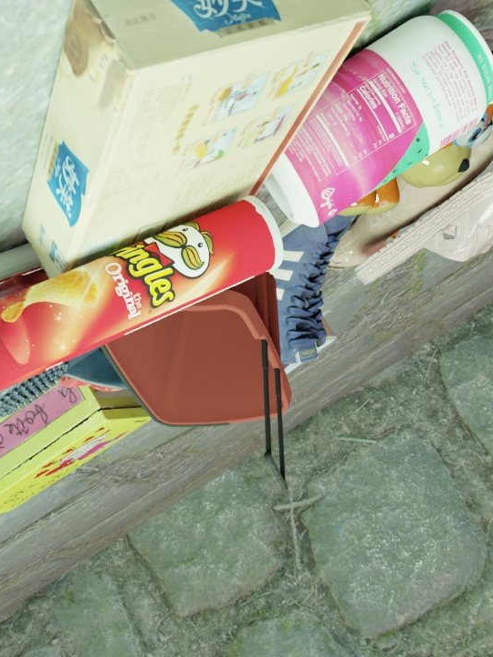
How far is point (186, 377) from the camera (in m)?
0.551
